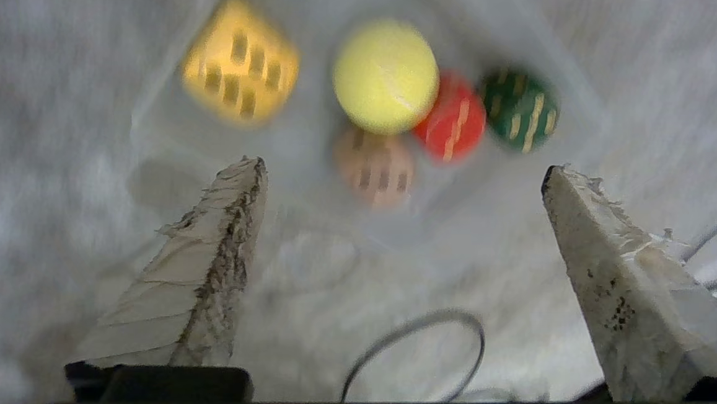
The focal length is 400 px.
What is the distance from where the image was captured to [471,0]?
288mm

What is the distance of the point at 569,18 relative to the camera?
0.32 m

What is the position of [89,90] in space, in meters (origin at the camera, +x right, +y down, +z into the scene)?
(-0.165, -0.068, 0.249)

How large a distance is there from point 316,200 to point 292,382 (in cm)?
25.6

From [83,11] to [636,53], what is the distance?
1.440 ft

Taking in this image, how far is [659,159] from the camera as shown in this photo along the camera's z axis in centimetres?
46.3

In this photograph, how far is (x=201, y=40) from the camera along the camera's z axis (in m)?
0.23

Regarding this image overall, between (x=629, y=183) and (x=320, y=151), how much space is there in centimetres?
39.2

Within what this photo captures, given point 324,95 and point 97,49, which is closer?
point 97,49

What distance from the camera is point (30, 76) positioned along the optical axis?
0.24 metres

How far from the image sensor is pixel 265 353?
430 millimetres

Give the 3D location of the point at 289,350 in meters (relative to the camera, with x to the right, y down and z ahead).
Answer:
(-0.076, 0.162, 0.439)

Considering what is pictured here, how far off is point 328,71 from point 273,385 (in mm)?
363

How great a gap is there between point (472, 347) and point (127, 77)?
520 mm

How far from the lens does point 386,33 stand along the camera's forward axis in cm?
25.8

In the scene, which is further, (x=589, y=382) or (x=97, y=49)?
(x=589, y=382)

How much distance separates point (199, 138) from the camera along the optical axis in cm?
28.4

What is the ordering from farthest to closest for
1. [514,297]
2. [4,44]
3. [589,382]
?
[589,382], [514,297], [4,44]

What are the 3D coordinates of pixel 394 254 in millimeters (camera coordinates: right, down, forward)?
(37, 54, 408)

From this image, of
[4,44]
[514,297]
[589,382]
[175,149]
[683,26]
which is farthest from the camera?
[589,382]

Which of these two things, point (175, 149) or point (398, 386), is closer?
point (175, 149)

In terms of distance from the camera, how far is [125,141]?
271 millimetres

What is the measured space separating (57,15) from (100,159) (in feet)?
0.29
